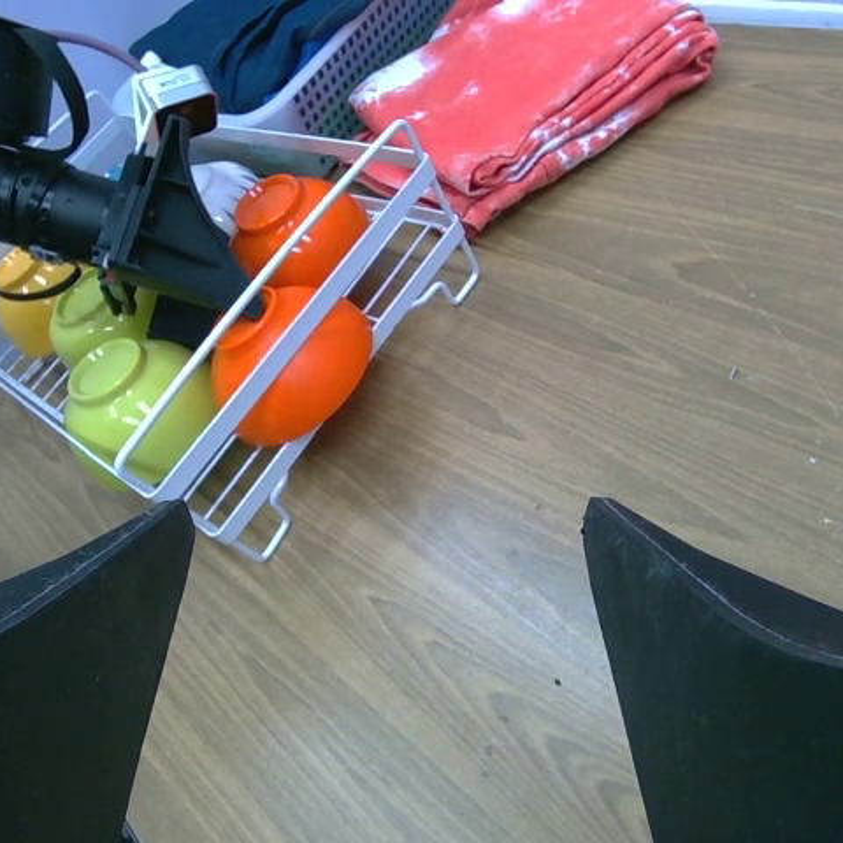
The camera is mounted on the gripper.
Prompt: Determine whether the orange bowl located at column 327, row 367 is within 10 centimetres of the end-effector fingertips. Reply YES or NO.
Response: NO.

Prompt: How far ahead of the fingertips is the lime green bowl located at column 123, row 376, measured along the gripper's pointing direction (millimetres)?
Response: 216 millimetres.

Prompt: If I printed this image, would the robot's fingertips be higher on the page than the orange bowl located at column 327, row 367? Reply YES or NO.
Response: NO.

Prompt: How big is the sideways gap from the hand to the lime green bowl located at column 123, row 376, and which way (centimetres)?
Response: Left by 17.0 centimetres.

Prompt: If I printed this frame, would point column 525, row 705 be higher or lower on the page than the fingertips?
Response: Lower.

